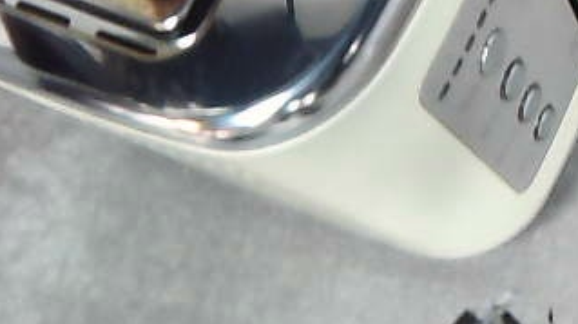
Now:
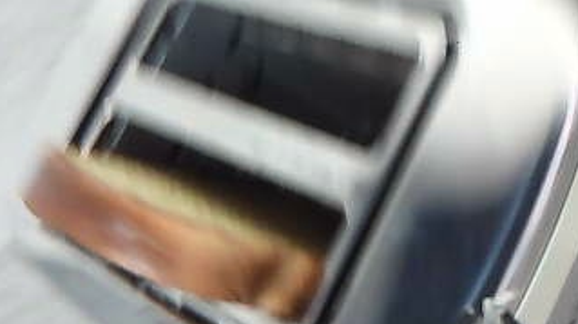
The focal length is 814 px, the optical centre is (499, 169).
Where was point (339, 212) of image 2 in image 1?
out of view
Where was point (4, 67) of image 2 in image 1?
out of view
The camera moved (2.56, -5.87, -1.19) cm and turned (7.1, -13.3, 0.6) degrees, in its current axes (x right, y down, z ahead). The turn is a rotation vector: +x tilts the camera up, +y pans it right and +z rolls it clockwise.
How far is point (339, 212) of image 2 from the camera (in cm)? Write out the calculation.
In image 1: out of view, so can't triangulate
Depth by eye ≈ 24.1 cm
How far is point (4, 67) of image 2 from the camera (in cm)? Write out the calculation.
In image 1: out of view, so can't triangulate
Depth by eye ≈ 76.4 cm
